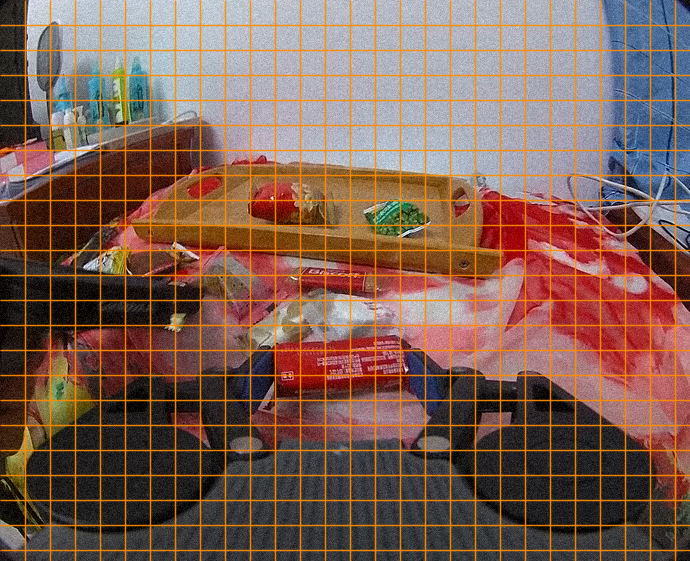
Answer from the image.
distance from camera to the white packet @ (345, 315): 179 mm
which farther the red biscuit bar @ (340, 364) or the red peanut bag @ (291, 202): the red peanut bag
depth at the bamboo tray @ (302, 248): 270 mm
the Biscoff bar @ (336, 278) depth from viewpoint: 228 mm
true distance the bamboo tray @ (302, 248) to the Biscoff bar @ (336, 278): 58 mm
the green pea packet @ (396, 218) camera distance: 285 mm
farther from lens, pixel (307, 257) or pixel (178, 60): pixel (178, 60)
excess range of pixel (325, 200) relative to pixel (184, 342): 139 mm
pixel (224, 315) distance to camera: 203 mm
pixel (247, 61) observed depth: 580 mm
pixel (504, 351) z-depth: 173 mm
